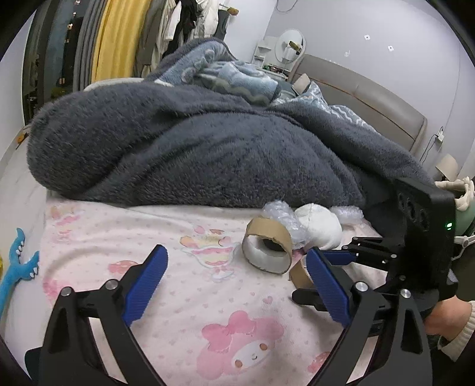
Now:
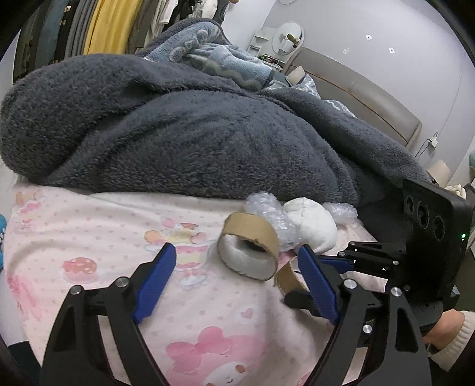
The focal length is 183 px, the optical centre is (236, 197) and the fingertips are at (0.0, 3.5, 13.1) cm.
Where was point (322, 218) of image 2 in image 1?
[327, 220]
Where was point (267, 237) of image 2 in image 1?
[282, 236]
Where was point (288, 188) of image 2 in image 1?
[298, 195]
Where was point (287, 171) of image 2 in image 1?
[297, 181]
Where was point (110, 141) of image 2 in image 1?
[146, 162]
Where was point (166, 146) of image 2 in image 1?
[194, 166]
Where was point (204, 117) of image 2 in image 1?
[224, 139]
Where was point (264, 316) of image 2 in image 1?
[282, 302]
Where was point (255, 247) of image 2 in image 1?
[272, 246]
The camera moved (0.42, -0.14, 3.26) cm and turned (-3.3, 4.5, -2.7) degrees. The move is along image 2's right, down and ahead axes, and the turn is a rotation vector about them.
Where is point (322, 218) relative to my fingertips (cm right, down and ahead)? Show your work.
In image 1: (327, 220)
Lens distortion: too large to triangulate
Depth ≈ 16.7 cm
Right of the camera ≈ 8.5 cm
Down from the camera ≈ 2.1 cm
Offset = (right, down, depth) - fingertips = (8.5, 2.1, 16.7) - (0.0, 3.5, 13.1) = (8.5, -1.4, 3.6) cm
Between the fingers? no
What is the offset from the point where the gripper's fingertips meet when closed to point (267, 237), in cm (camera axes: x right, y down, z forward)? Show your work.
In image 1: (282, 236)
Lens distortion: too large to triangulate
Depth ≈ 12.0 cm
Right of the camera = (x - centre x) * depth / focal length = (267 - 236) * 12.0 / 183 = 2.0 cm
Down from the camera = (y - centre y) * depth / focal length = (237 - 197) * 12.0 / 183 = 2.6 cm
Offset = (right, down, depth) - fingertips = (2.0, 2.6, 12.0) - (0.0, 3.5, 13.1) = (2.0, -0.9, -1.1) cm
Between the fingers? maybe
